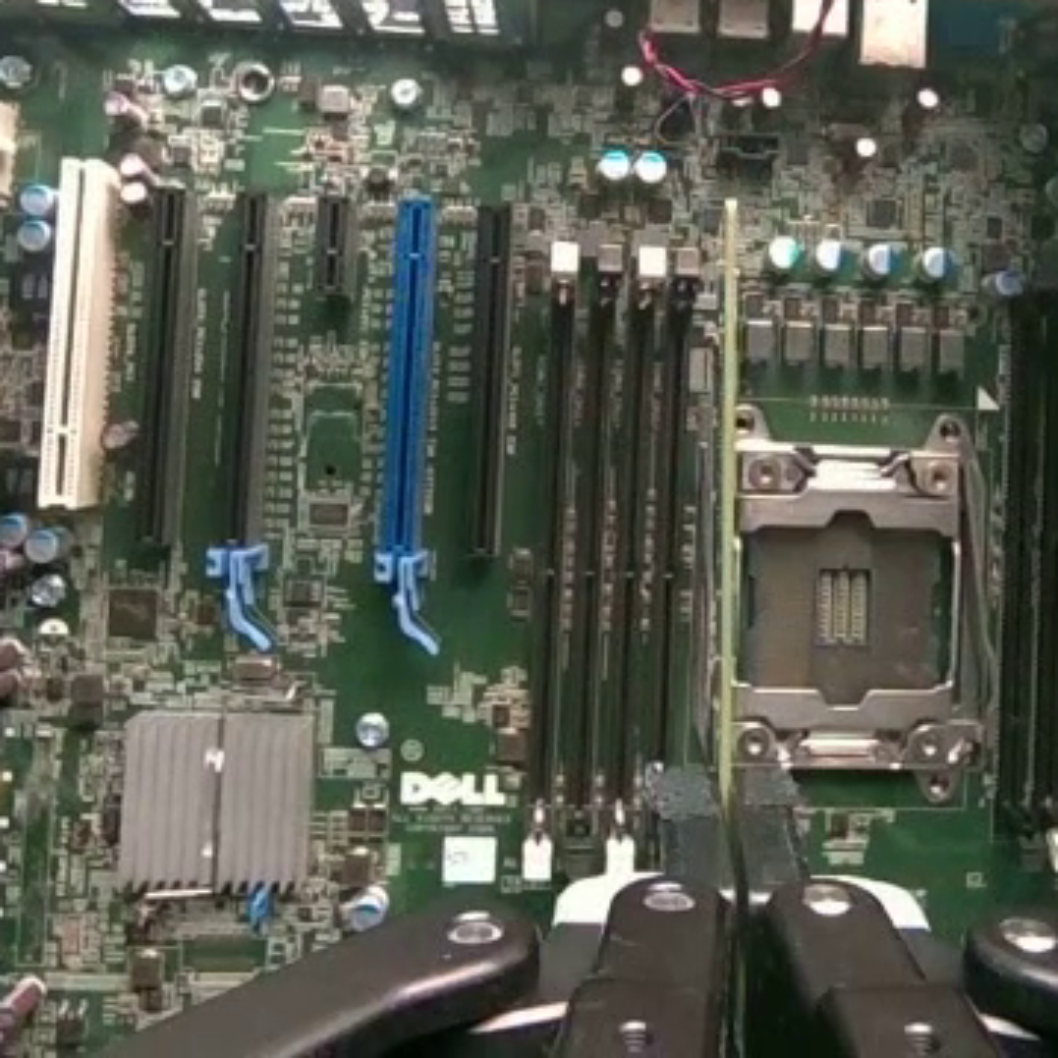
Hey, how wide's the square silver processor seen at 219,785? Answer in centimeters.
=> roughly 4.6 cm
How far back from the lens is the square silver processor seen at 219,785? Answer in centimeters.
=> roughly 29.0 cm
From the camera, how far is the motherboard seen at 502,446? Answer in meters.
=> roughly 0.305 m
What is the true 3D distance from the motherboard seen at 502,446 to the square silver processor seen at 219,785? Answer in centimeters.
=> roughly 11.0 cm
